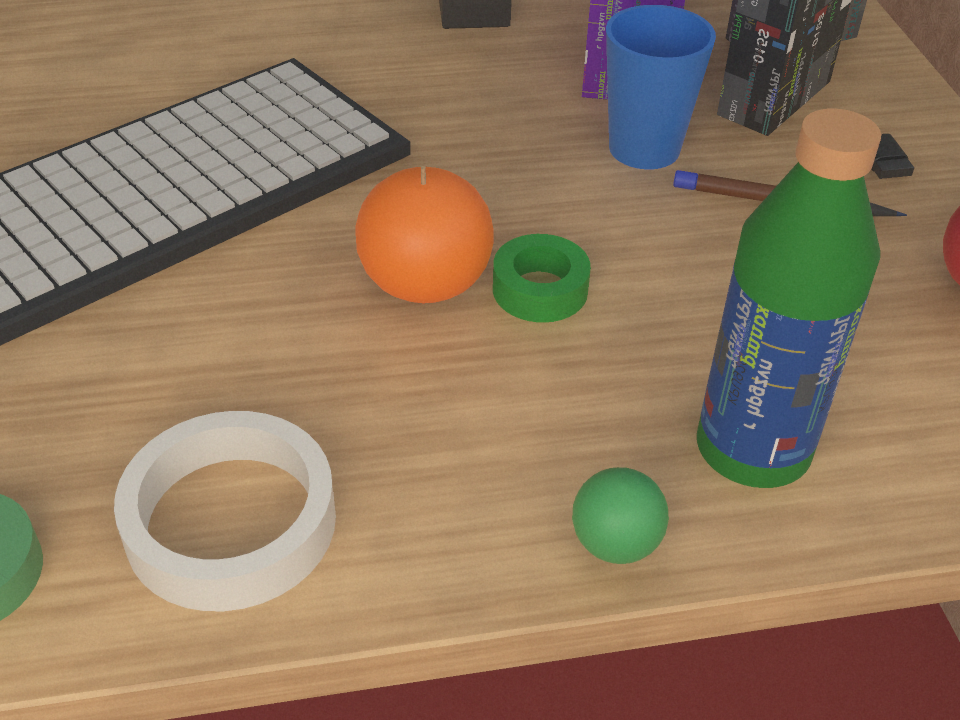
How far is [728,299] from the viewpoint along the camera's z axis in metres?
0.52

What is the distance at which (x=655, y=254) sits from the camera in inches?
26.96

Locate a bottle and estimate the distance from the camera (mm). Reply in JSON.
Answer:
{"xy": [793, 307], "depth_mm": 481}

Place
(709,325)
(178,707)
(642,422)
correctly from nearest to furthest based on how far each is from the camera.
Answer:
(178,707)
(642,422)
(709,325)

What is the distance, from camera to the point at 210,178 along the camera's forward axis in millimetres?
704

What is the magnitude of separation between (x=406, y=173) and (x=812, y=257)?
24.0 centimetres

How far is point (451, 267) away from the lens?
0.61 meters

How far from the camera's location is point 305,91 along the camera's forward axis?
2.541 feet

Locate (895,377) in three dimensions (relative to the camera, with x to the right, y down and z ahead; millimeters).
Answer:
(219, 9, 616)

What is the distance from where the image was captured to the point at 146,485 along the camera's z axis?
53.3 centimetres

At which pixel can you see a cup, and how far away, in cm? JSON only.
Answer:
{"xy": [652, 82], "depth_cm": 69.2}

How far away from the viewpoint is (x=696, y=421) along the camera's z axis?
59.1 cm

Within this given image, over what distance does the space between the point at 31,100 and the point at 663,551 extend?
20.98 inches

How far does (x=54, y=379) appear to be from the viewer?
0.60 m

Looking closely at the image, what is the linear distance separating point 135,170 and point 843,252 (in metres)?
0.43

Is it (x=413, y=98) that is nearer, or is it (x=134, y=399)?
(x=134, y=399)

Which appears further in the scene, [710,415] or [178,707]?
[710,415]

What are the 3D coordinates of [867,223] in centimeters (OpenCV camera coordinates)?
(15.6, -5.5, 46.9)

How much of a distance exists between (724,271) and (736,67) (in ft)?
0.54
